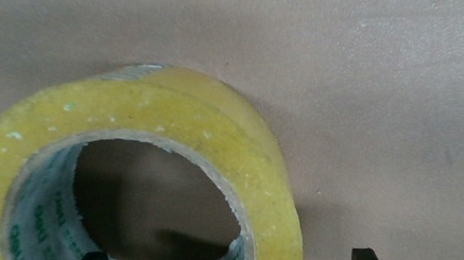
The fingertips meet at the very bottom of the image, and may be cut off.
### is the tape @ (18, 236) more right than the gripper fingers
No

